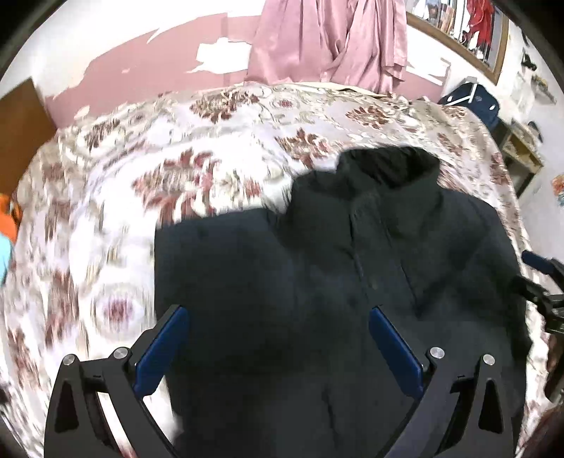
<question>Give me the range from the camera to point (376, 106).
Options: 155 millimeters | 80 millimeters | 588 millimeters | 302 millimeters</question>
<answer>588 millimeters</answer>
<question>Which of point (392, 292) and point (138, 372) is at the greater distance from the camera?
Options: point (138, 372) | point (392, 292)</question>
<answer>point (392, 292)</answer>
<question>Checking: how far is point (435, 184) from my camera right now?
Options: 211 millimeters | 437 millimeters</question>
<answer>211 millimeters</answer>
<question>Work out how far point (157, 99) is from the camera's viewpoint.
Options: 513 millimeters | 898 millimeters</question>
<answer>513 millimeters</answer>
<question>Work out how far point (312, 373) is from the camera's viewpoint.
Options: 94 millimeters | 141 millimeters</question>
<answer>141 millimeters</answer>
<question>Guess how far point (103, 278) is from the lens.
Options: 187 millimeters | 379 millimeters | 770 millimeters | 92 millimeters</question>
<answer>187 millimeters</answer>
